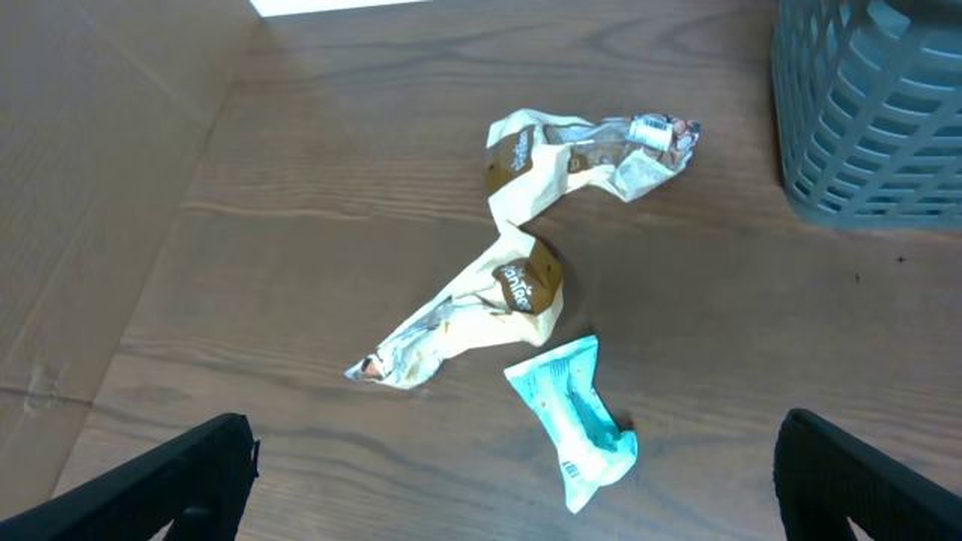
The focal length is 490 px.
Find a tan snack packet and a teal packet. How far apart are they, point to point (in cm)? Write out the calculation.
Tan snack packet: pixel (499, 302), depth ≈ 43.6 cm
Teal packet: pixel (552, 377), depth ≈ 39.8 cm
Difference across the image ≈ 7.2 cm
Depth difference = 43.6 − 39.8 = 3.8 cm
Total distance = √(difference across the image² + depth difference²) = √(7.2² + 3.8²) = 8.1 cm
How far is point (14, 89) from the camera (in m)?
0.477
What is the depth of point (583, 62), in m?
0.573
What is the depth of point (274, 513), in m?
0.460
